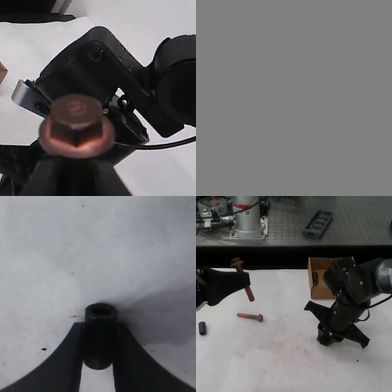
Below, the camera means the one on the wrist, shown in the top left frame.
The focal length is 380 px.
width of the bolt at (77, 136)? Use a full sentence.
The bolt at (77, 136) measures 1.9cm across.
Give me the range from the camera to the bolt at (77, 136). Use a full sentence.
The bolt at (77, 136) appears at a camera distance of 9.3cm.
